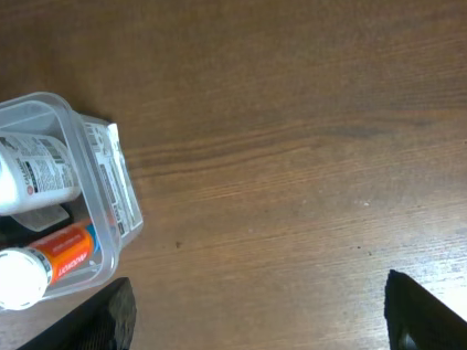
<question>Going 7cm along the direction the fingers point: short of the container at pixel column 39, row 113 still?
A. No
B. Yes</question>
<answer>B</answer>
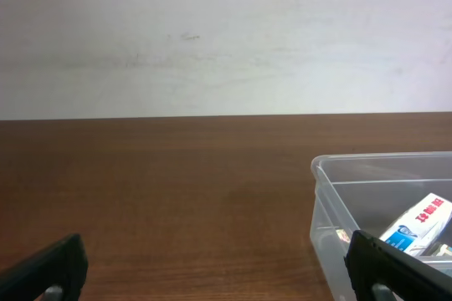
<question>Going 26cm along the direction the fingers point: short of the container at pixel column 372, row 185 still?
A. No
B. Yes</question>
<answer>A</answer>
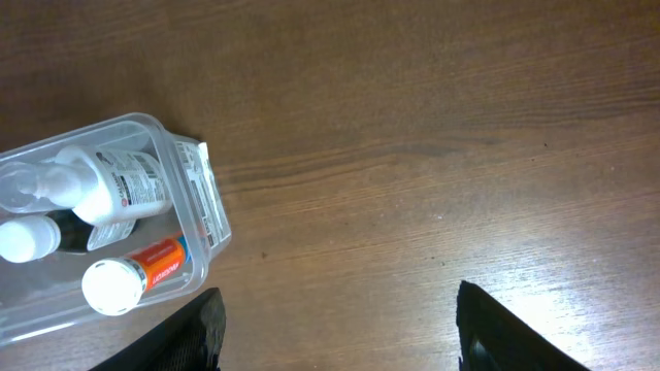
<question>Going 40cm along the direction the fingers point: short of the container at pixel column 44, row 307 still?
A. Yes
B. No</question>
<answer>B</answer>
